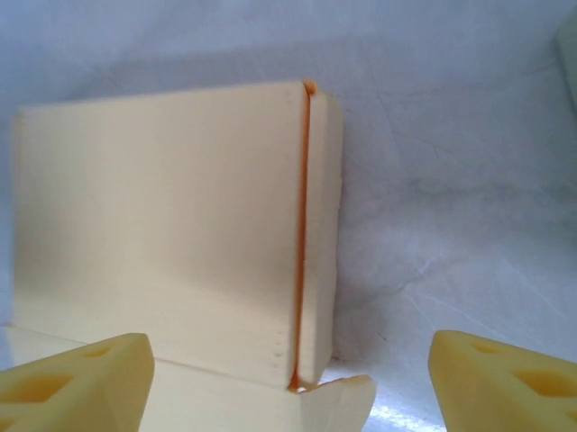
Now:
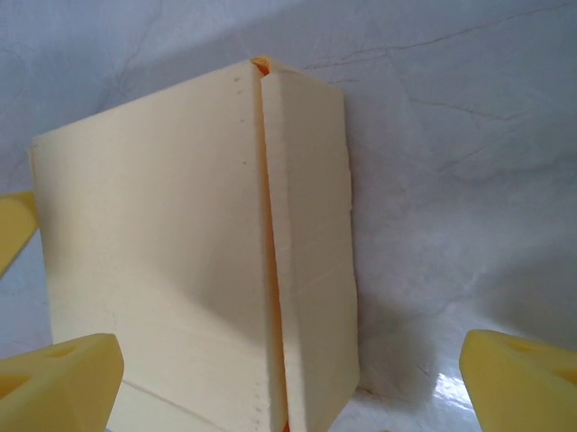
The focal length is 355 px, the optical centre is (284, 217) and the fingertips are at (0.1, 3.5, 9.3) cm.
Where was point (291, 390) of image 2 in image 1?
[305, 338]
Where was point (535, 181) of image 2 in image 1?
[471, 198]
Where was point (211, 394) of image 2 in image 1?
[223, 352]
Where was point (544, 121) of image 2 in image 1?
[480, 159]
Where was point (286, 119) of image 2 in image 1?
[327, 128]
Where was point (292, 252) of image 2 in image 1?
[319, 229]
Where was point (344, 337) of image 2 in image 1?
[327, 308]
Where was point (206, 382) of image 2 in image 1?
[218, 341]
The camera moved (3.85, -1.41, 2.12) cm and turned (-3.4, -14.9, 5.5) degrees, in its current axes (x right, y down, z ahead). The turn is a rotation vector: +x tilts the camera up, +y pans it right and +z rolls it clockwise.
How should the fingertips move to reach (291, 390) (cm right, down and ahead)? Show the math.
In image 1: (305, 338)
Lens distortion: small
With the camera's turn undone = (305, 338) rotated by (3.4, 14.9, -5.5) degrees = (411, 314)
Shift in x = 411 - 291 = 120 px
Pixels from centre = 411 - 284 = 127 px
Depth = (focal length × move right - pixels from centre × move ahead) / shift = (355 × 3.85 - 127 × 2.12) / 120 = (1366.75 - 269.24) / 120 = 1097.51 / 120 = 9.1 cm
Right of the camera = (x - centre x) × depth / focal length = (291 - 284) × 9.1 / 355 = 0.2 cm
Down from the camera = (y - centre y) × depth / focal length = (390 - 217) × 9.1 / 355 = 4.4 cm
Offset = (right, down, depth) - fingertips = (0.2, 4.4, 9.1) - (0.1, 3.5, 9.3) = (0.1, 0.9, -0.2) cm
Between the fingers? yes
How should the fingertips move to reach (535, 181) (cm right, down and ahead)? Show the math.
In image 1: (471, 198)
Lens distortion: small
With the camera's turn undone = (471, 198) rotated by (3.4, 14.9, -5.5) degrees = (609, 144)
Shift in x = 609 - 535 = 74 px
Pixels from centre = 609 - 284 = 325 px
Depth = (focal length × move right - pixels from centre × move ahead) / shift = (355 × 3.85 - 325 × 2.12) / 74 = (1366.75 - 689) / 74 = 677.75 / 74 = 9.2 cm
Right of the camera = (x - centre x) × depth / focal length = (535 - 284) × 9.2 / 355 = 6.5 cm
Down from the camera = (y - centre y) × depth / focal length = (181 - 217) × 9.2 / 355 = -0.9 cm
Offset = (right, down, depth) - fingertips = (6.5, -0.9, 9.2) - (0.1, 3.5, 9.3) = (6.4, -4.4, -0.1) cm
Between the fingers? no
